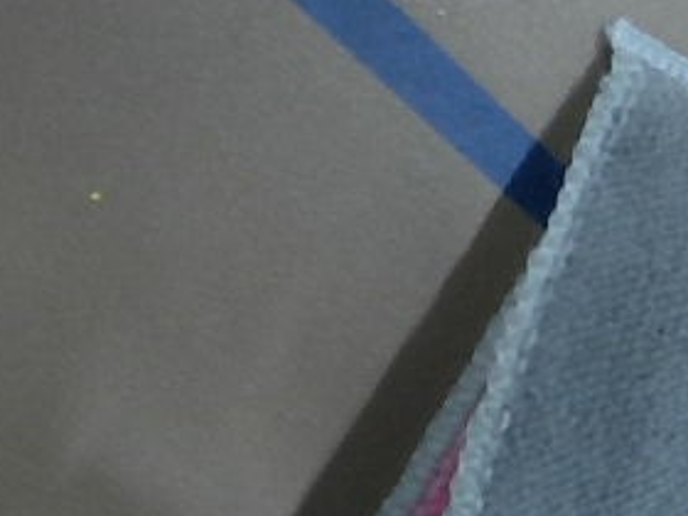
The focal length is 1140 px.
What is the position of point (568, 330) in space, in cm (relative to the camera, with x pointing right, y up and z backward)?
(3.6, -1.1, -18.4)

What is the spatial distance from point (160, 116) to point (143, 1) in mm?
15

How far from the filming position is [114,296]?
0.499ft

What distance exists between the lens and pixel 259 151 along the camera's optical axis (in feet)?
0.519

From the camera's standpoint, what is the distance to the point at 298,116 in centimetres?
16.0

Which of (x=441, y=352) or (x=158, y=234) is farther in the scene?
(x=441, y=352)

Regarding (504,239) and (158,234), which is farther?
(504,239)

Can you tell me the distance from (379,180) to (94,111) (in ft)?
0.142

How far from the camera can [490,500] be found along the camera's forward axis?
0.586 feet

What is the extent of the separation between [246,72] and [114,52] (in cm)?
1.9

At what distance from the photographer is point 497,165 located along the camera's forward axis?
0.579 ft

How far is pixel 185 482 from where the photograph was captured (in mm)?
161

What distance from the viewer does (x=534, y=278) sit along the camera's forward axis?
181 millimetres

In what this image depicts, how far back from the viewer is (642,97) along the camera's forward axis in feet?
0.612

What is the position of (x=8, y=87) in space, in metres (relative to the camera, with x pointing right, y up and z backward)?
(-0.042, 0.021, -0.142)

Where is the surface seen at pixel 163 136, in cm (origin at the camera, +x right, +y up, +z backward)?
(-2.4, 1.6, -15.2)

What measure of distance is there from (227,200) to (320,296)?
0.067 feet

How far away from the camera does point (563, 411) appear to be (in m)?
0.184

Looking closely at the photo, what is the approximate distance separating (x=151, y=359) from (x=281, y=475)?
0.027m

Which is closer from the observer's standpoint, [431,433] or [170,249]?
[170,249]
